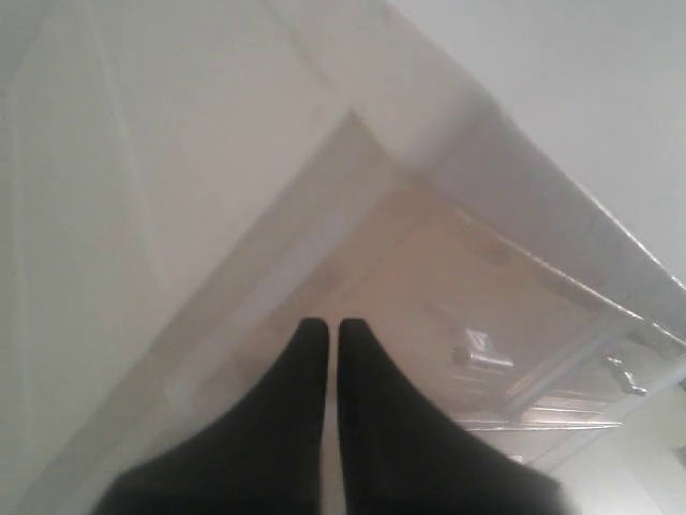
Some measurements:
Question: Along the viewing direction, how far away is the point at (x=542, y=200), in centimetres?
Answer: Roughly 10.9 centimetres.

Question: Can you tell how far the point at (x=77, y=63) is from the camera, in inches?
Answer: About 8.0 inches from the camera.

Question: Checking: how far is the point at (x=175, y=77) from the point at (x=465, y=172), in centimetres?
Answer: Around 9.6 centimetres, point to point.

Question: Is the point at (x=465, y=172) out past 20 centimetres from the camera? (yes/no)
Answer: No.

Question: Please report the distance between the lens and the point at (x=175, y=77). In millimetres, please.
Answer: Looks like 150 millimetres.

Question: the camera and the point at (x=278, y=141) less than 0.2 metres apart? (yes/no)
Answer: Yes.

